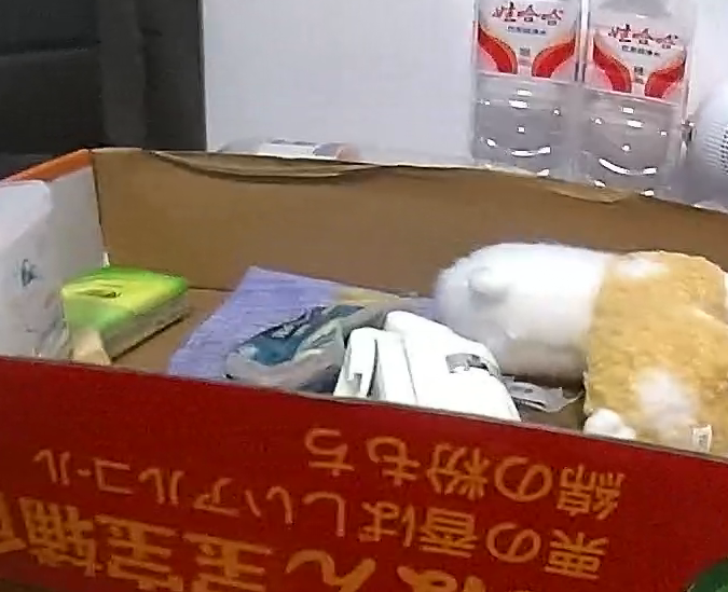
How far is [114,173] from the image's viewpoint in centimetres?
38.7

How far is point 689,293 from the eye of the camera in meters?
0.262

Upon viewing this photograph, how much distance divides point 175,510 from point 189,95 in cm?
39.8

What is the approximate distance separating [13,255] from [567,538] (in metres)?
0.175

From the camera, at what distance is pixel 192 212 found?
388 mm

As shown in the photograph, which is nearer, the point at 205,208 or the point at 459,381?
the point at 459,381

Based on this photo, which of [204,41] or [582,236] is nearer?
[582,236]

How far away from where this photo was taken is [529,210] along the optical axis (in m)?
0.362

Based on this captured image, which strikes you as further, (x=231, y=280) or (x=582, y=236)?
(x=231, y=280)

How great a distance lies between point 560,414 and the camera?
267 mm

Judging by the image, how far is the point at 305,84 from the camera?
513 mm

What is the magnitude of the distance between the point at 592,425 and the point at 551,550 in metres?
0.094

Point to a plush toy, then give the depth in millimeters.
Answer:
(622, 343), 246 millimeters

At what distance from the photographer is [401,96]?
0.504 m

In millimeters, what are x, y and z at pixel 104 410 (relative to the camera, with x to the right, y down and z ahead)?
(-52, 21, 153)

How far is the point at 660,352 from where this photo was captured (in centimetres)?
23.6

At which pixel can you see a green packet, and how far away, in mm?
(123, 294), 328 mm

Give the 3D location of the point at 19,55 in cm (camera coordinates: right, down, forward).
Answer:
(-18.8, -14.6, 41.4)

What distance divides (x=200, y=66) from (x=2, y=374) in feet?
1.307
